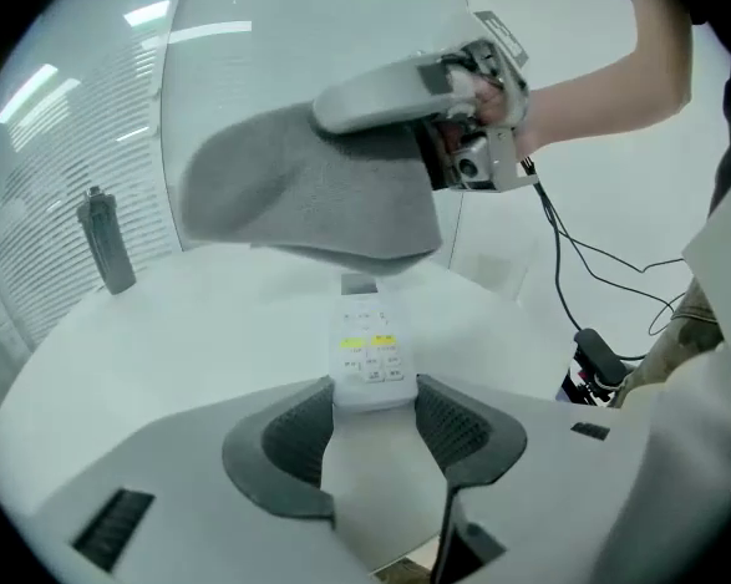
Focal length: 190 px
**Question:** How far away from the viewer does pixel <321, 168> sit?
**Answer:** Approximately 10.5 centimetres.

**Question:** Point to the remote. Not visible? Then just say 'n/a'.
**Answer:** <369, 355>

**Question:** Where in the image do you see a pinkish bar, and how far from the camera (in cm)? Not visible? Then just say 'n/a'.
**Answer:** n/a

**Question:** Locate the cloth and estimate the distance from the camera (cm). Not visible? Then just say 'n/a'.
**Answer:** <305, 198>, 10.9 centimetres

